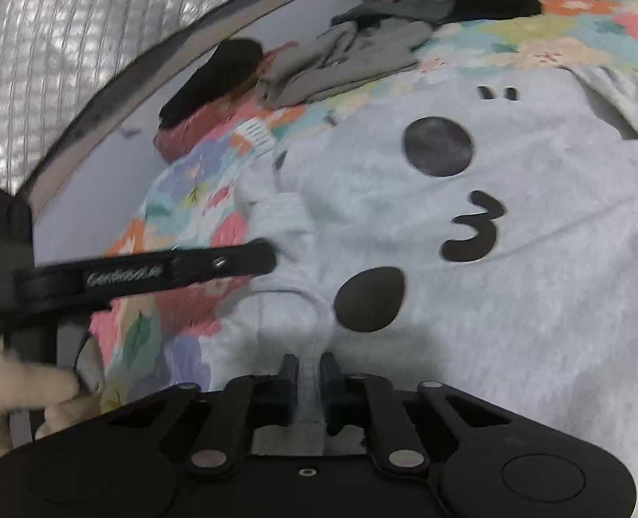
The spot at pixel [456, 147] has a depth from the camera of 20.5 centimetres.
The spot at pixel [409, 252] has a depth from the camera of 18.0 centimetres.
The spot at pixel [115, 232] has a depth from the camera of 91.5 centimetres.
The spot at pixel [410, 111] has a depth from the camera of 21.9 centimetres.
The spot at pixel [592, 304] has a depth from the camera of 10.8 centimetres.
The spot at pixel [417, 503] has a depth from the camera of 4.3 centimetres.
